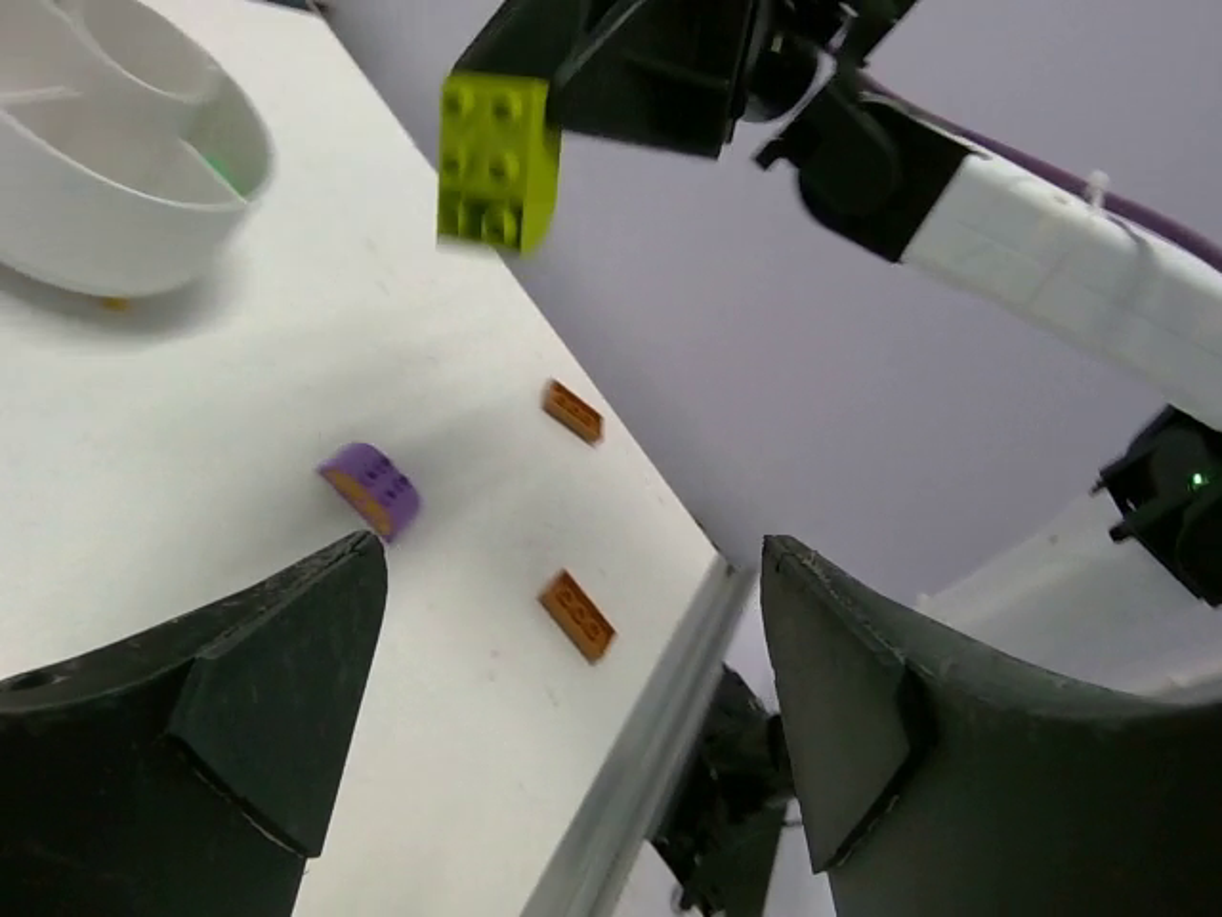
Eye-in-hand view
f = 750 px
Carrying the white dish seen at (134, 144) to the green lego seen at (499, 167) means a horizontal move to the right in the frame.
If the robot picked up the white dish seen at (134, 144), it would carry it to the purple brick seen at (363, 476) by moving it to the right in the frame.
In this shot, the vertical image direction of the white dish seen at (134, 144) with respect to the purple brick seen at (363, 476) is up.
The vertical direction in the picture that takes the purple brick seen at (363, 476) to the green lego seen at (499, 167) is up.
